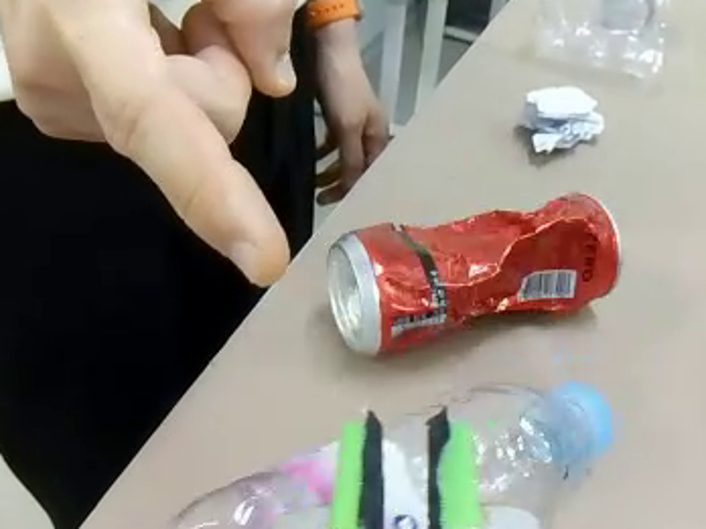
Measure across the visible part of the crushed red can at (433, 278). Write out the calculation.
True span: about 12.8 cm
Endpoints: (331, 299), (618, 242)
Apparent span = sqrt((618 - 331)^2 + (299 - 242)^2) = 293 px
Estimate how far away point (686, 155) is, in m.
0.48
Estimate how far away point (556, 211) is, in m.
0.31
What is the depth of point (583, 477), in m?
0.26
